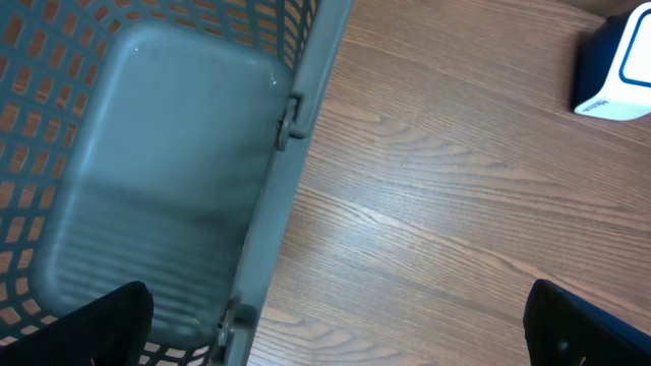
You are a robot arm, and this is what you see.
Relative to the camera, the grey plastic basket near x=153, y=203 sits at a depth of 39.7 cm.
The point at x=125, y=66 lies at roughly 40.5 cm from the camera.
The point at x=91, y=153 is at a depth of 39.5 cm.
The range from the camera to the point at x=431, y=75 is 45.1 cm.
